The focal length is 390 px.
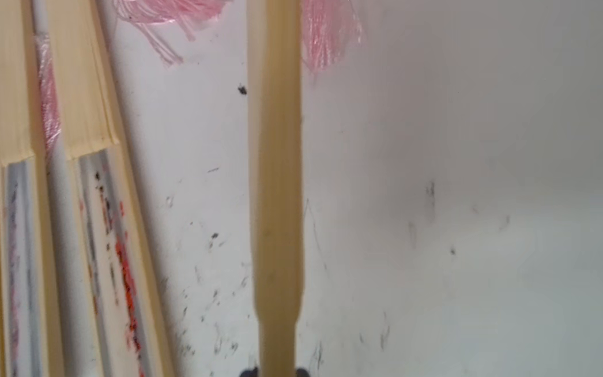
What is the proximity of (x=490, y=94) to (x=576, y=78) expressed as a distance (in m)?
0.028

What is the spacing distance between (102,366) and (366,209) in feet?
0.411

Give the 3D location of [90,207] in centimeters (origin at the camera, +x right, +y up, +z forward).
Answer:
(-9.3, -0.7, 16.5)

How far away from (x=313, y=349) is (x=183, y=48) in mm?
131

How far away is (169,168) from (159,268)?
0.041m

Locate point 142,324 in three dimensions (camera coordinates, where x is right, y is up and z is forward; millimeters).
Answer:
(-66, -52, 158)

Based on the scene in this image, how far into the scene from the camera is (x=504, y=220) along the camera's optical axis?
0.478 ft

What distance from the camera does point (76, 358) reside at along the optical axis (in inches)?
6.83

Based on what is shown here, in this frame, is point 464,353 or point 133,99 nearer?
point 464,353

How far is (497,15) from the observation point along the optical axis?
0.487 feet

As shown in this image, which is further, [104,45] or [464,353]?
[104,45]

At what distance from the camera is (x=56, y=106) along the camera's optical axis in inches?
6.82

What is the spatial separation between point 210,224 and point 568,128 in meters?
0.138

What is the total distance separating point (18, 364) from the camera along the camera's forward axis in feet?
0.541

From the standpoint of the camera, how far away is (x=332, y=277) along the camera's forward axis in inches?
6.10

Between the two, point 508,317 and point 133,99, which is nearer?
point 508,317

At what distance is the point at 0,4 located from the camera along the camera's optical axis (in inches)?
7.05

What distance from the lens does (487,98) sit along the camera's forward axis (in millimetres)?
148

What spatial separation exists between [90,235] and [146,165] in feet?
0.122

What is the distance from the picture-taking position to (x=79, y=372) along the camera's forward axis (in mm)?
174

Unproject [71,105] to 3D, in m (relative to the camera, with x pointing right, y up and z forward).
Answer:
(-0.105, 0.035, 0.167)
